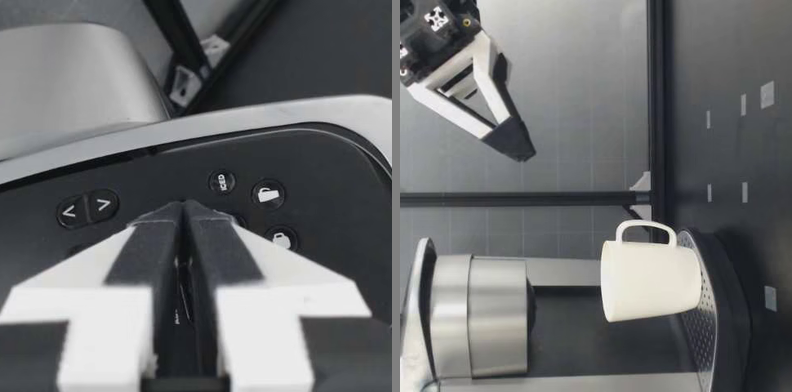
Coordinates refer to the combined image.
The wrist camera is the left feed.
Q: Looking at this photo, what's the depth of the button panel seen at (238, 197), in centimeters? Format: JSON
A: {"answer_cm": 16.7}
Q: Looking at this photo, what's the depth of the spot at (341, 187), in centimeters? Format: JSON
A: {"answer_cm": 16.6}
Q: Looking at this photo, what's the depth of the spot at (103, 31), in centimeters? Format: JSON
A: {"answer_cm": 22.0}
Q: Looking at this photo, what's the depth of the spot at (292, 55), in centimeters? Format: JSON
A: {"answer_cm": 49.0}
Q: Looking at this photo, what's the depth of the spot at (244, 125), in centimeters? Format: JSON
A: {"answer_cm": 17.5}
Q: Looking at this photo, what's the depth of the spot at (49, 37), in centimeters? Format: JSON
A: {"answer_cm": 21.7}
